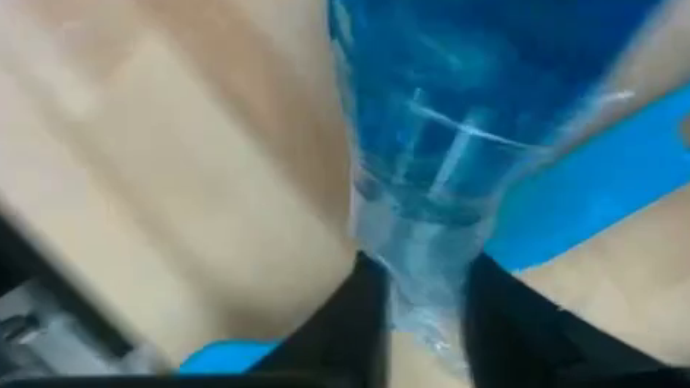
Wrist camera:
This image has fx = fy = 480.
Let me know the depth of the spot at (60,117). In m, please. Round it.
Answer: Roughly 0.15 meters.
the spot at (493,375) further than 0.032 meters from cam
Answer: Yep
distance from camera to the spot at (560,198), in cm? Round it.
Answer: I'd say 11 centimeters.
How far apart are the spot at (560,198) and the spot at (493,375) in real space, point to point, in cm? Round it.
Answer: About 5 centimeters.
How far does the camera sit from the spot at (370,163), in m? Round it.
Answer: 0.11 meters, roughly.
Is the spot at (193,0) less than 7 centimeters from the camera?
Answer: Nope
